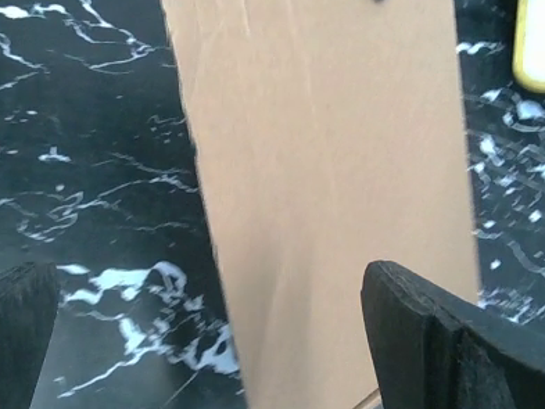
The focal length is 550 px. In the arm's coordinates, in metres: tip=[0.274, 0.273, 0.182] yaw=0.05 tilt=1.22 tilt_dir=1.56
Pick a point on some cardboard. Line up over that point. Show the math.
Cardboard: pixel (322, 94)
Where the gripper would land: (163, 338)
Error right in the image ≈ 0.044 m
Error up in the image ≈ 0.071 m
Image right, in the arm's axes = (cos(yaw), sin(yaw)) = (cos(0.05), sin(0.05)) = (0.999, 0.050)
Image up, in the arm's axes = (-sin(yaw), cos(yaw)) = (-0.050, 0.999)
Move = error right × image right + error up × image up = 0.044 × (0.999, 0.050) + 0.071 × (-0.050, 0.999) = (0.040, 0.073) m
New position = tip + move = (0.274, 0.273) + (0.040, 0.073) = (0.314, 0.346) m
Distance to move = √(0.040² + 0.073²) = 0.083 m
Lined up already (within 0.02 m)? 0.083 ≥ 0.02, so no
